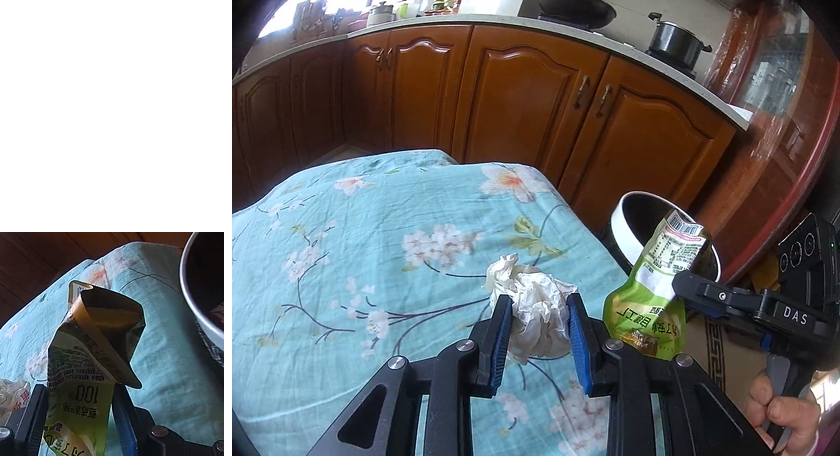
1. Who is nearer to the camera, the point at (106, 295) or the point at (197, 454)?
the point at (197, 454)
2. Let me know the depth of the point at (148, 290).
roughly 24 cm
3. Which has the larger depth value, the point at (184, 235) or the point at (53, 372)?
the point at (184, 235)
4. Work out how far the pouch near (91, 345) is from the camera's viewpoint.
roughly 11 cm
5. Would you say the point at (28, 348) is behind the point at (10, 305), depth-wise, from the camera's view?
no
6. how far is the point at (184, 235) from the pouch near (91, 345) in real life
roughly 75 cm
